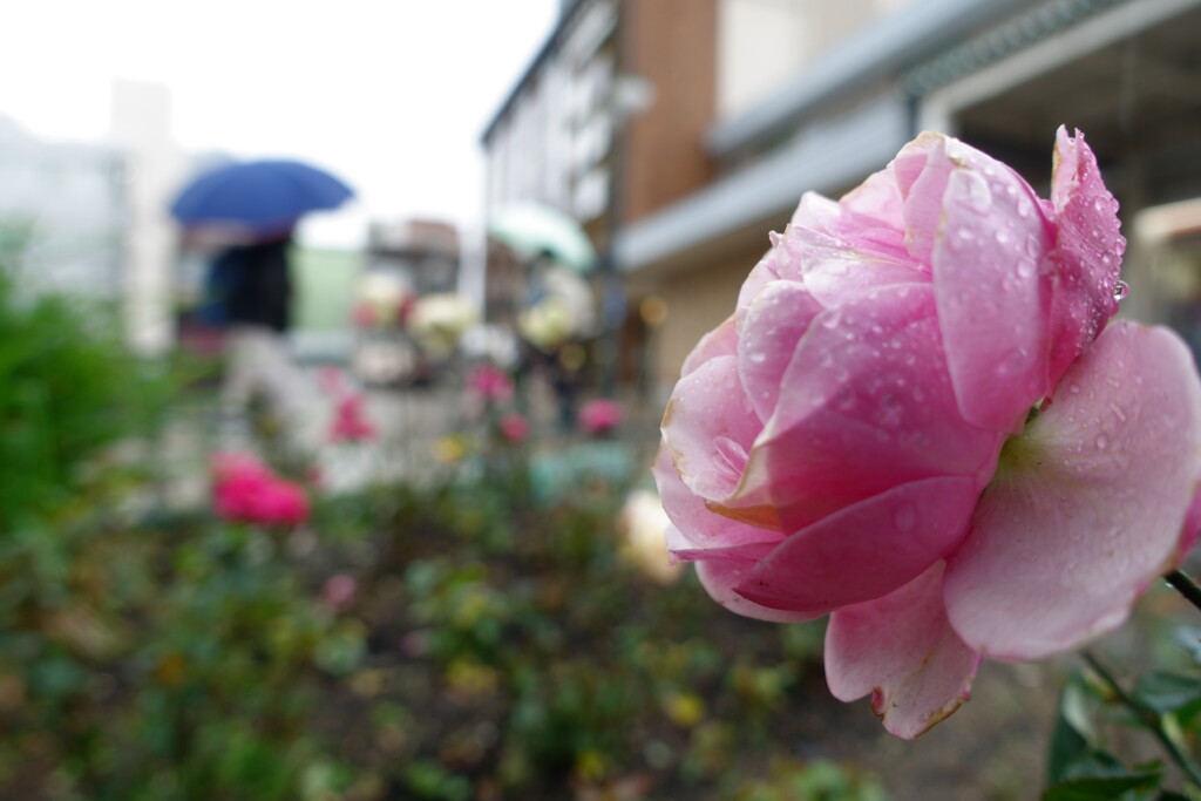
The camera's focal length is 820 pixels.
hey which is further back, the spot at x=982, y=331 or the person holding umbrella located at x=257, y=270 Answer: the person holding umbrella located at x=257, y=270
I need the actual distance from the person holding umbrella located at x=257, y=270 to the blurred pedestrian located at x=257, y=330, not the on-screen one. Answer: 35.4 cm
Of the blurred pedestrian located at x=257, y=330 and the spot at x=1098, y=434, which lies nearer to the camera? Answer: the spot at x=1098, y=434
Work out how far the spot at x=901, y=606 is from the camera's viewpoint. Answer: 100.8 cm
